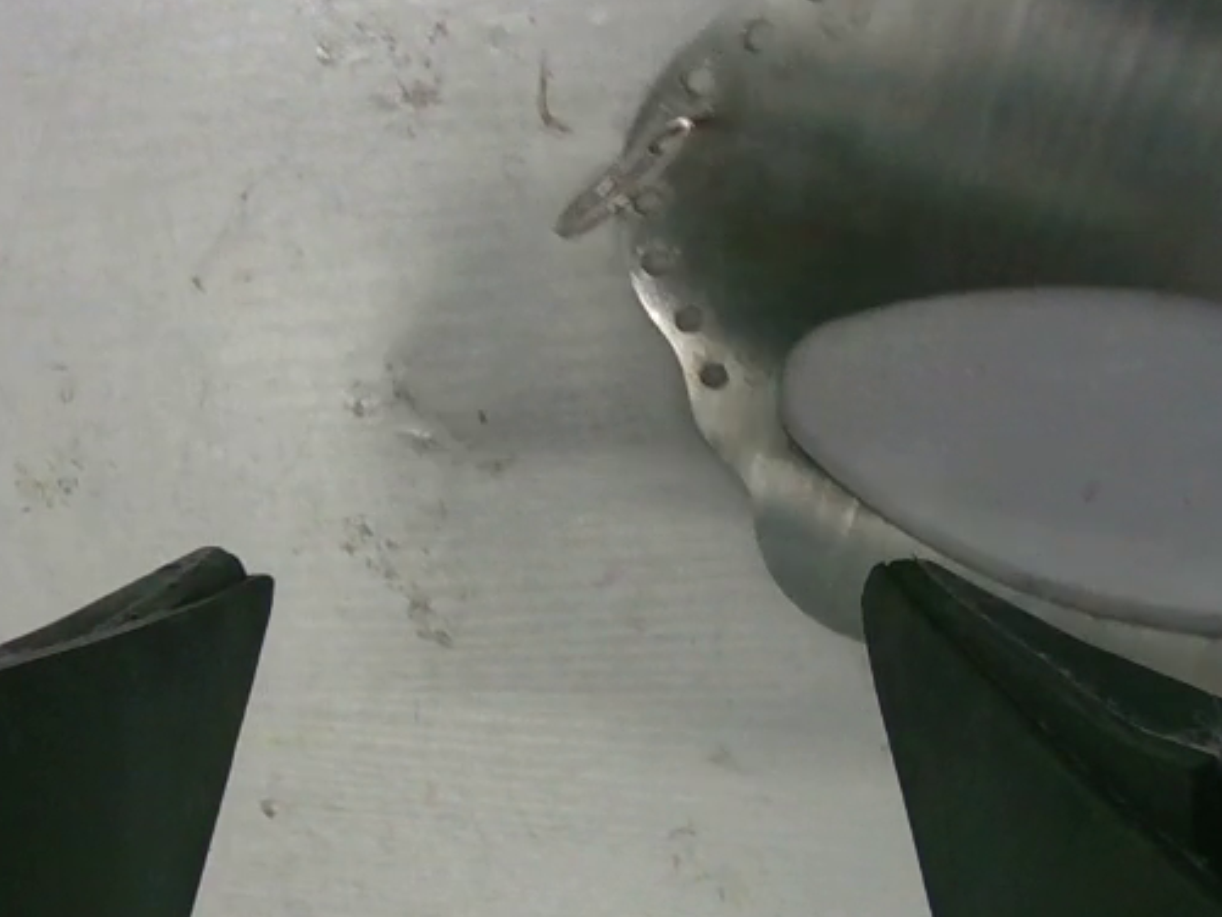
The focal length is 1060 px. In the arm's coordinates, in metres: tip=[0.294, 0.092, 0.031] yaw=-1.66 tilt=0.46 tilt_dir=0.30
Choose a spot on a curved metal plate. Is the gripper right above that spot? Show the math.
Curved metal plate: pixel (1071, 86)
Where the gripper would land: (593, 473)
Offset right in the image ~ 0.063 m
Offset up in the image ~ 0.064 m
Image right, in the arm's axes = (cos(yaw), sin(yaw)) = (cos(-1.66), sin(-1.66)) = (-0.089, -0.996)
Image up, in the arm's axes = (-sin(yaw), cos(yaw)) = (0.996, -0.089)
Move = offset right * image right + offset up * image up = 0.063 * (-0.089, -0.996) + 0.064 * (0.996, -0.089) = (0.058, -0.068) m
Goal = tip + move = (0.294, 0.092) + (0.058, -0.068) = (0.352, 0.024) m
Length of the move = sqrt(0.058**2 + (-0.068)**2) = 0.089 m
Lined up (within 0.02 m)? 0.089 >= 0.02, so no
